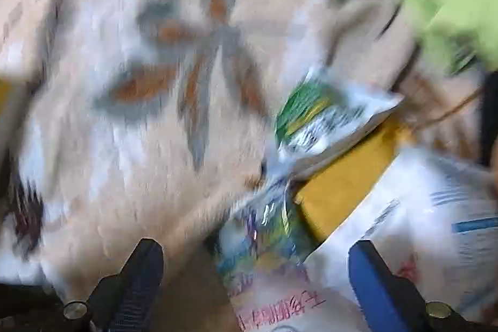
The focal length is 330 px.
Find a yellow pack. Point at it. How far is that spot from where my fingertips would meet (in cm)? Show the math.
Where the fingertips would meet: at (255, 247), depth ~ 12.9 cm
Yellow pack: at (344, 183), depth ~ 14.8 cm
Forward = object depth - fingertip depth = 14.8 - 12.9 = 1.9 cm
Right of the fingertips ~ 4.1 cm
Down from the fingertips ~ -2.4 cm
Distance = sqrt(forward**2 + right**2 + down**2) = sqrt(1.9**2 + 4.1**2 + (-2.4)**2) = 5.1 cm
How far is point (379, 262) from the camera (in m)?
0.096
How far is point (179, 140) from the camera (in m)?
0.205
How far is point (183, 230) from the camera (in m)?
0.184
